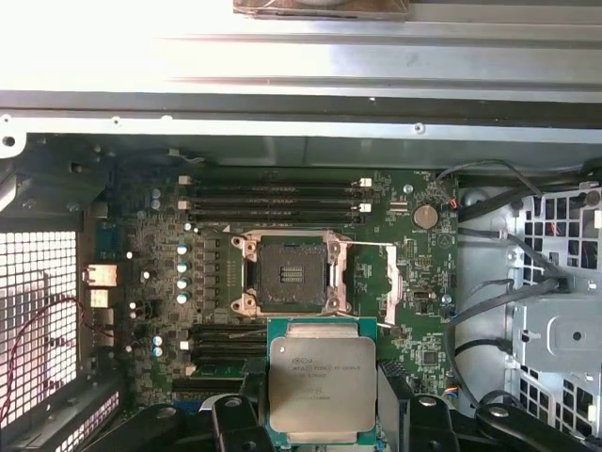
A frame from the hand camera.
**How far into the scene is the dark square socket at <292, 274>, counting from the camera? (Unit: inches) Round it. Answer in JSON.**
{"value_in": 13}

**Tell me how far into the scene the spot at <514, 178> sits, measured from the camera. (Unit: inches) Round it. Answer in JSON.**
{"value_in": 13}

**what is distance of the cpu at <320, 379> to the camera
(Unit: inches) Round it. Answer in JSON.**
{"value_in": 6}

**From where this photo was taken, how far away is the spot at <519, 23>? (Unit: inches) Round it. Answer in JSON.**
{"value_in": 13}

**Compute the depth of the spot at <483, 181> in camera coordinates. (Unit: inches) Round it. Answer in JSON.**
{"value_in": 13}

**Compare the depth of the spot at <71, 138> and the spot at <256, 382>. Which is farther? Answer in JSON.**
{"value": "spot at <71, 138>"}

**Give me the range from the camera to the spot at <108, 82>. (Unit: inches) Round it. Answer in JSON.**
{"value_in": 13}

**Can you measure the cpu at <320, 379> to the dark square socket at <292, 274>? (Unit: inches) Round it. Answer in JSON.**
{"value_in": 7}

